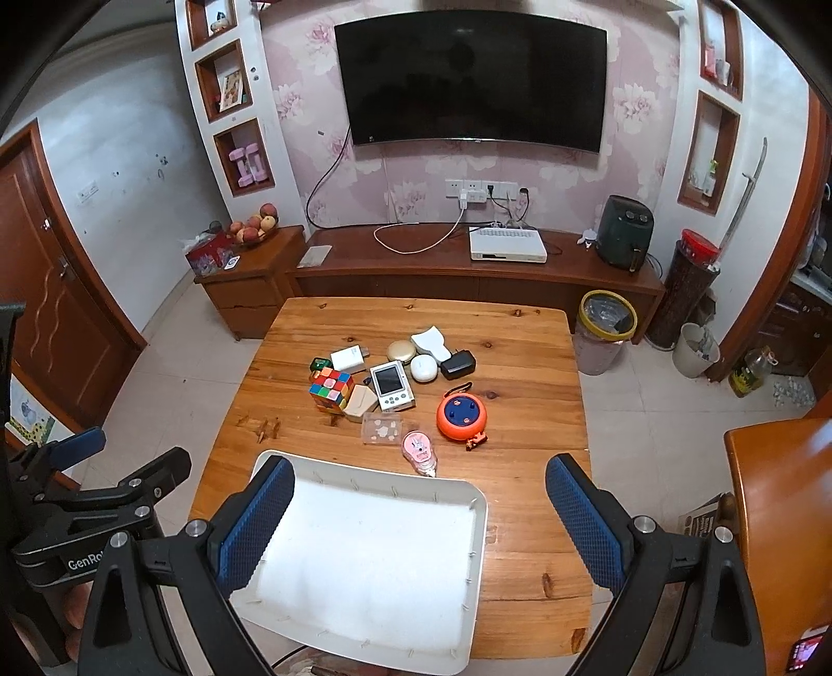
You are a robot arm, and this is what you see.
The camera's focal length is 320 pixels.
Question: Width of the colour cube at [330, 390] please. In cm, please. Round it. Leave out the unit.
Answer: 7

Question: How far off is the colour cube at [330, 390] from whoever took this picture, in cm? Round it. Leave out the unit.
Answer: 50

